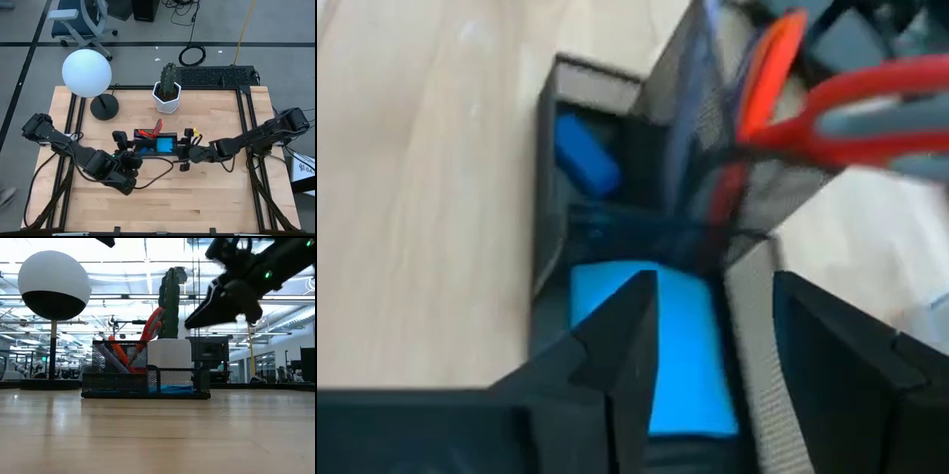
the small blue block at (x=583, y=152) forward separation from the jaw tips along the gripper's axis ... 6.2 inches
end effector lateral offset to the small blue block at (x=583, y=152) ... 2.2 inches left
